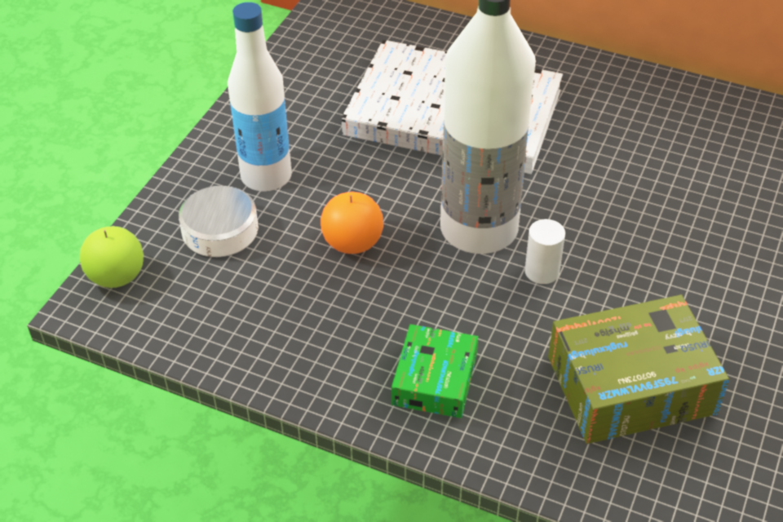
1. Tell me if the box at pixel (636,369) is wider than 0.31 metres.
A: Yes
B: No
B
2. Test: the cylinder at pixel (544,251) width greater than 0.05 metres?
A: No
B: Yes
A
3. For the log: distance between the bottle at pixel (258,105) and the cylinder at pixel (544,251)?
A: 1.0 metres
B: 0.3 metres
C: 0.6 metres
B
